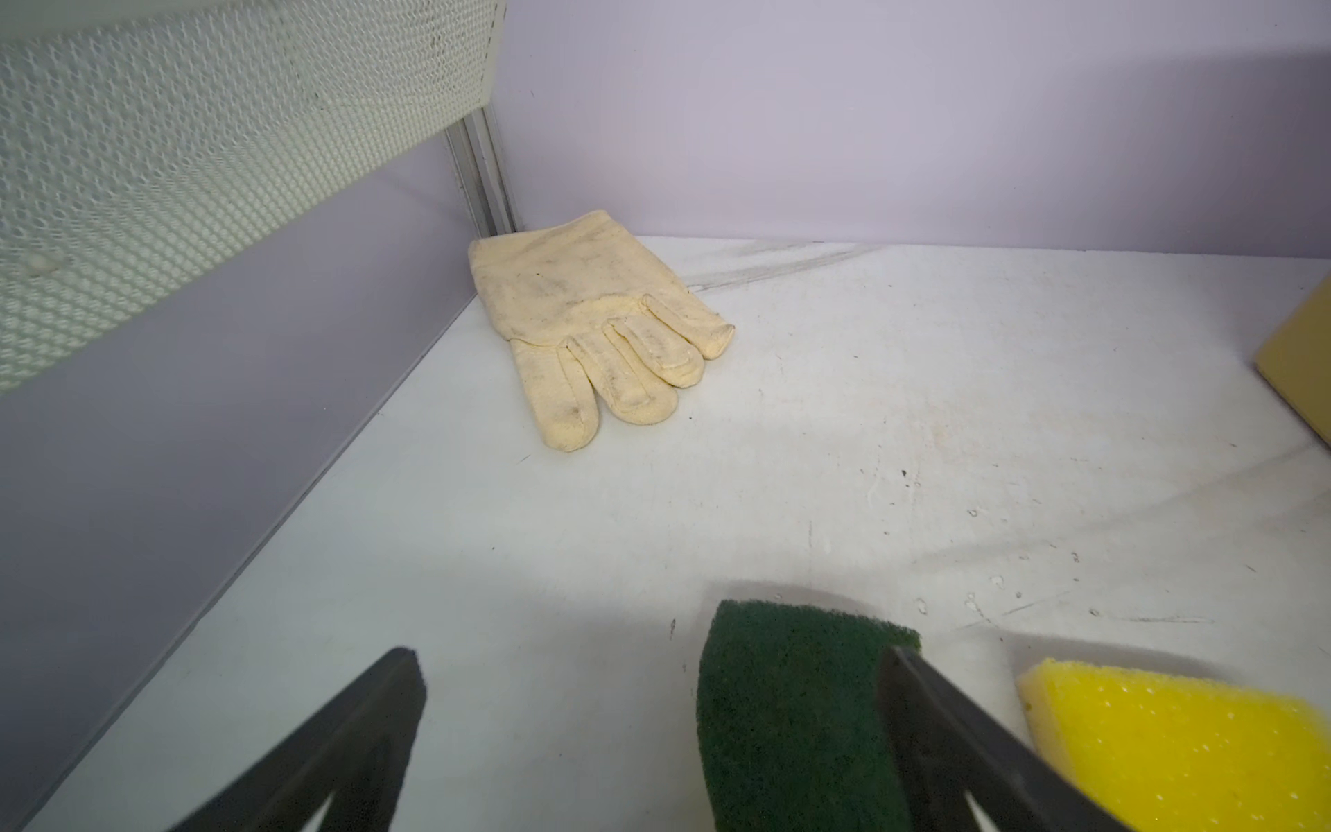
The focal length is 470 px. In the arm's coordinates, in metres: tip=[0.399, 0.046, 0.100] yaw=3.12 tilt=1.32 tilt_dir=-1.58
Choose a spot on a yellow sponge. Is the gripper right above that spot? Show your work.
Yellow sponge: at (1185, 752)
Spot straight below the gripper: (678, 786)
Offset right in the picture ≈ 0.141 m
Offset up in the picture ≈ 0.000 m
Picture right, in the arm's axes = (cos(yaw), sin(yaw)) = (cos(3.12), sin(3.12)) = (-1.000, 0.022)
Picture up, in the arm's axes = (-sin(yaw), cos(yaw)) = (-0.022, -1.000)
Move = offset right × picture right + offset up × picture up = 0.141 × (-1.000, 0.022) + 0.000 × (-0.022, -1.000) = (-0.141, 0.003) m
Goal = tip + move = (0.399, 0.046) + (-0.141, 0.003) = (0.258, 0.049) m
Distance to move = √((-0.141)² + 0.003²) = 0.141 m
Lined up (within 0.02 m)? 0.141 ≥ 0.02, so no
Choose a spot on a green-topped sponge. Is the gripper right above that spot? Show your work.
Green-topped sponge: at (797, 758)
Spot straight below the gripper: (678, 786)
Offset right in the picture ≈ 0.035 m
Offset up in the picture ≈ 0.001 m
Picture right, in the arm's axes = (cos(yaw), sin(yaw)) = (cos(3.12), sin(3.12)) = (-1.000, 0.022)
Picture up, in the arm's axes = (-sin(yaw), cos(yaw)) = (-0.022, -1.000)
Move = offset right × picture right + offset up × picture up = 0.035 × (-1.000, 0.022) + 0.001 × (-0.022, -1.000) = (-0.035, 0.000) m
Goal = tip + move = (0.399, 0.046) + (-0.035, 0.000) = (0.364, 0.046) m
Distance to move = √((-0.035)² + 0.000²) = 0.035 m
Lined up (within 0.02 m)? 0.035 ≥ 0.02, so no
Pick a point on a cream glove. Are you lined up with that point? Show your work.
Cream glove: at (598, 319)
Spot straight below the gripper: (678, 786)
Offset right in the picture ≈ -0.043 m
Offset up in the picture ≈ 0.240 m
Picture right, in the arm's axes = (cos(yaw), sin(yaw)) = (cos(3.12), sin(3.12)) = (-1.000, 0.022)
Picture up, in the arm's axes = (-sin(yaw), cos(yaw)) = (-0.022, -1.000)
Move = offset right × picture right + offset up × picture up = -0.043 × (-1.000, 0.022) + 0.240 × (-0.022, -1.000) = (0.038, -0.241) m
Goal = tip + move = (0.399, 0.046) + (0.038, -0.241) = (0.437, -0.195) m
Distance to move = √(0.038² + (-0.241)²) = 0.244 m
Lined up (within 0.02 m)? 0.244 ≥ 0.02, so no
